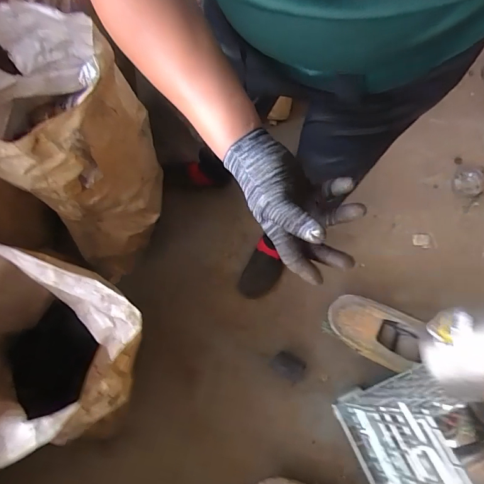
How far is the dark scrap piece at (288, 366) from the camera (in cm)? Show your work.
Edge pixels: (273, 356), (304, 378)
Real size ~ 11.2 cm
Apparent size = sqrt((304 - 273)**2 + (378 - 356)**2) = 38 px
Focal length ~ 390 px
Distance from the camera = focal length * real size / apparent size = 390 * 11.2 / 38 = 114.9 cm
